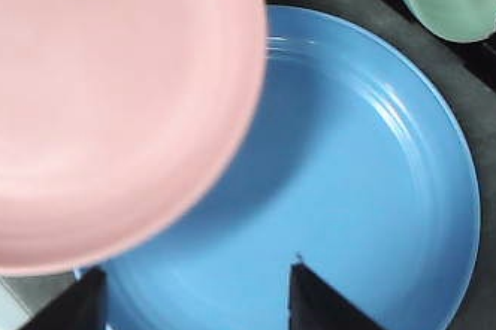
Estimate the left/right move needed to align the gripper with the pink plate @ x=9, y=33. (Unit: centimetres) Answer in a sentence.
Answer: To line the gripper up with the pink plate @ x=9, y=33, it needs to move 7.7 cm left.
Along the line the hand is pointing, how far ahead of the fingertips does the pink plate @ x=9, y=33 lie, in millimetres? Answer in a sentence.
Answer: In the gripper's forward direction, the gap from the tips to the pink plate @ x=9, y=33 measures 170 mm.
